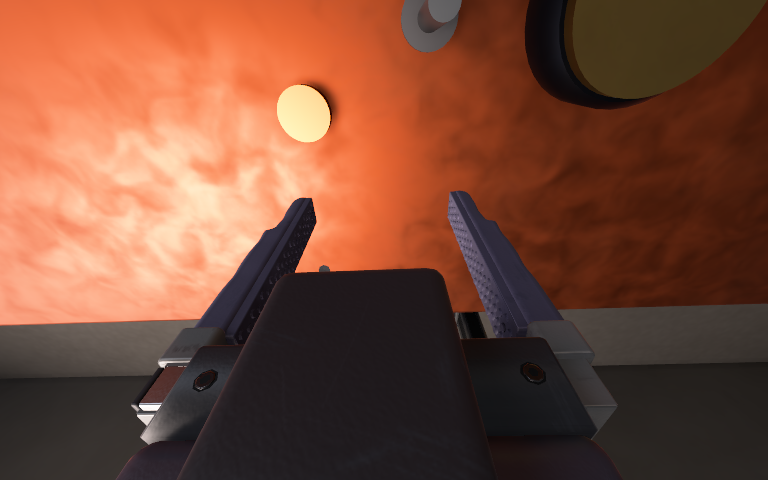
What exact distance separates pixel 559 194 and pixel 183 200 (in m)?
0.52

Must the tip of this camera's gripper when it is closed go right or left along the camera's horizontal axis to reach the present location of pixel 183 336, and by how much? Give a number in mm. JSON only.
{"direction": "left", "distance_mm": 54}

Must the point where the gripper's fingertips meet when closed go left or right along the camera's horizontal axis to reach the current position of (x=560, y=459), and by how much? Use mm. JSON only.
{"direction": "right", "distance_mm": 29}

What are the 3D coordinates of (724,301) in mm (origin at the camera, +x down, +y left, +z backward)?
(107, -593, -480)

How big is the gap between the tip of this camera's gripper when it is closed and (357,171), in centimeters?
20.7

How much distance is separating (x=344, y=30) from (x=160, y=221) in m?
0.36

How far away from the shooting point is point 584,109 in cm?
31.8

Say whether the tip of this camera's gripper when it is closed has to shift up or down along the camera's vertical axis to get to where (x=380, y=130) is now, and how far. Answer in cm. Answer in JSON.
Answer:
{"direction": "up", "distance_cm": 11.2}

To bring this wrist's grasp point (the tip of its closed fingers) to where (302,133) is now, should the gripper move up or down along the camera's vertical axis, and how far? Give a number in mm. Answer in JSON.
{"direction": "up", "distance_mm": 105}

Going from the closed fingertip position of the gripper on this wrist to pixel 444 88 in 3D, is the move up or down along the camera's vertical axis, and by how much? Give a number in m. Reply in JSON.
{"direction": "up", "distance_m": 0.149}

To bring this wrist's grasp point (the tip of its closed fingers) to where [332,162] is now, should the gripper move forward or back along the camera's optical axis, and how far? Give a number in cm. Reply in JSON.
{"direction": "forward", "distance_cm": 18.6}

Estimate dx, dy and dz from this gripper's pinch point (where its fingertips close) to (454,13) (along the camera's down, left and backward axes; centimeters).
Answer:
(-14.7, -5.4, -3.5)

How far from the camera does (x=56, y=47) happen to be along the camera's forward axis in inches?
11.43

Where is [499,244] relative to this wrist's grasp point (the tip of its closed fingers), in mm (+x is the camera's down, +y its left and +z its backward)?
(22, -48, 56)

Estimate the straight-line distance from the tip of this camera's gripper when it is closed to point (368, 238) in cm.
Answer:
25.0

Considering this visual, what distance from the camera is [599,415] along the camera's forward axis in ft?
0.20

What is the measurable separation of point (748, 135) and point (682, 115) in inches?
3.72

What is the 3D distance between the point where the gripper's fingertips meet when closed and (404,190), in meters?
0.21

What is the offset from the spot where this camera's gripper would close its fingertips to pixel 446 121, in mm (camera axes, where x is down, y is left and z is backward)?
(-120, -76, -159)

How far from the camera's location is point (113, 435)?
1762 millimetres
